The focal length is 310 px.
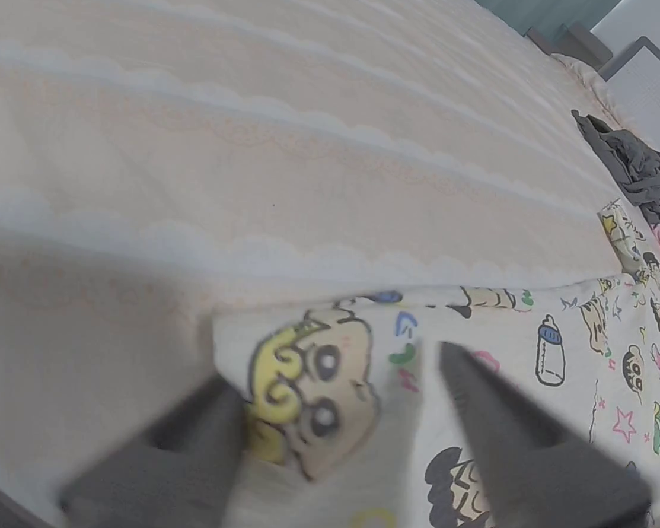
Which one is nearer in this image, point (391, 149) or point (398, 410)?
point (398, 410)

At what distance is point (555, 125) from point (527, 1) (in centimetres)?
136.4

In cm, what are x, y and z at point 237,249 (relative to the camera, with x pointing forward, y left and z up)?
(10.4, 3.2, 0.4)

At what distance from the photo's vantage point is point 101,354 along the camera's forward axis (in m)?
0.076

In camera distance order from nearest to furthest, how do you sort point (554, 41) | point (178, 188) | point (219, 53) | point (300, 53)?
1. point (178, 188)
2. point (219, 53)
3. point (300, 53)
4. point (554, 41)

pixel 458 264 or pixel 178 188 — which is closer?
pixel 178 188

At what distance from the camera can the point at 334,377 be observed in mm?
105

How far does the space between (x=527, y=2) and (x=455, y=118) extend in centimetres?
163.6

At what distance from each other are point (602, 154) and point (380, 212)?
0.598m

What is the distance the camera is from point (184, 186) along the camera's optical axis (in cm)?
10.4

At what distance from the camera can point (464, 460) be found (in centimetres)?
10.2

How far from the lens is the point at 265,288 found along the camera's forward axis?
103 mm

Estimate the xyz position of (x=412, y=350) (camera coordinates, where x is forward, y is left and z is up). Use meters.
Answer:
(0.124, -0.033, -0.036)

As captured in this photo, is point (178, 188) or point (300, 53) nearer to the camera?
point (178, 188)

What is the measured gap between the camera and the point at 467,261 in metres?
0.149

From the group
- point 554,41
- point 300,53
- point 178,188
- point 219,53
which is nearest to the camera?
point 178,188

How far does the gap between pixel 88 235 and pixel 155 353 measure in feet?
0.139

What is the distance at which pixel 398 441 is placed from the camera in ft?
0.356

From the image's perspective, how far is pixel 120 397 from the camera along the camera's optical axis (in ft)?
0.245

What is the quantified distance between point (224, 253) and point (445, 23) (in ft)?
1.599

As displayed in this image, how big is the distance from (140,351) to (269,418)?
1.65 inches

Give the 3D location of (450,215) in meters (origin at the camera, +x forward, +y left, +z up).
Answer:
(0.158, -0.065, 0.025)

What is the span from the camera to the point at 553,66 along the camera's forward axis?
0.804 meters
